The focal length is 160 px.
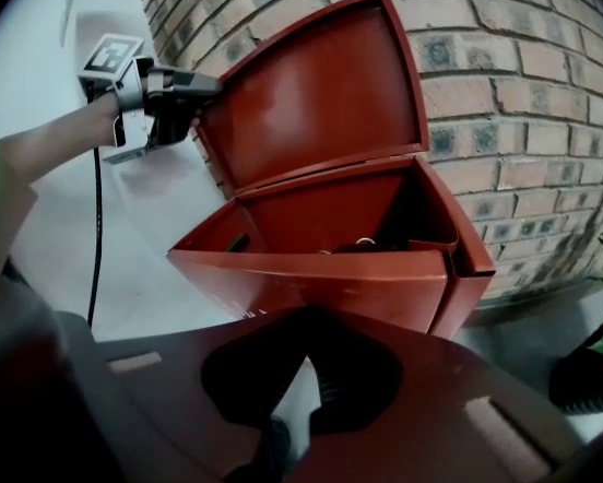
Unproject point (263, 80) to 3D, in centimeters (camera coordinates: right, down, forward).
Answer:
(-5.9, -23.5, 17.6)

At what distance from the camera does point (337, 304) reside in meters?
0.100

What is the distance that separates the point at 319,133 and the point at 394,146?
0.347 ft

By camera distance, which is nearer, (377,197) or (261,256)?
(261,256)

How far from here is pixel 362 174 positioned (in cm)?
20.4

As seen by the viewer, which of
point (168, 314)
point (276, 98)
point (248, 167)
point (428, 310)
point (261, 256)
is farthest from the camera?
point (168, 314)

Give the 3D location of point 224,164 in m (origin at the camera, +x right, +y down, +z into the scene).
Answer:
(-0.167, -0.162, 0.313)

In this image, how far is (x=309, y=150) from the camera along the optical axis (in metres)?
0.228

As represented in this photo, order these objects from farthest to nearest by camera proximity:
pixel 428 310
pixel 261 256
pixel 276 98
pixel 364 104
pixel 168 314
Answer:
1. pixel 168 314
2. pixel 276 98
3. pixel 364 104
4. pixel 261 256
5. pixel 428 310

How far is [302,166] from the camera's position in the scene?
25.1cm

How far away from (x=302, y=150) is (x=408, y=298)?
0.792 feet

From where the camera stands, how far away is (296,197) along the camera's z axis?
0.923 ft

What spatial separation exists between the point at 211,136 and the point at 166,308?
1.547 feet

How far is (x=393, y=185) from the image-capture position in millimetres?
197

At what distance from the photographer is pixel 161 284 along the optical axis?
14.20 inches

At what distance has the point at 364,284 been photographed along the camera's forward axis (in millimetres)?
73

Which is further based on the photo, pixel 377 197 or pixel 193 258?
pixel 377 197

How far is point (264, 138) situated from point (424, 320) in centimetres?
30.4

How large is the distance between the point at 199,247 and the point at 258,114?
25.3 centimetres

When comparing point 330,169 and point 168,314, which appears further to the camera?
point 168,314

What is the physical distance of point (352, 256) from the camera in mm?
88

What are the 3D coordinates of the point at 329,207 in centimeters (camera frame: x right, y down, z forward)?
(4.6, -5.7, 26.6)

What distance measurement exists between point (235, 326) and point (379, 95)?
260mm
